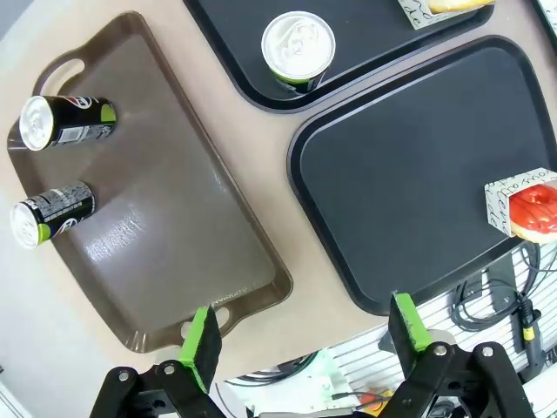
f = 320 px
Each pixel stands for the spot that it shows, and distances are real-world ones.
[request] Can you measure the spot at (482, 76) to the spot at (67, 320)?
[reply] 720 millimetres.
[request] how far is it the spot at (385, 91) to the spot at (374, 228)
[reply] 156 millimetres.
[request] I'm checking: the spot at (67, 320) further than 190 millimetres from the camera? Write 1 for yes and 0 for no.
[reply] 1
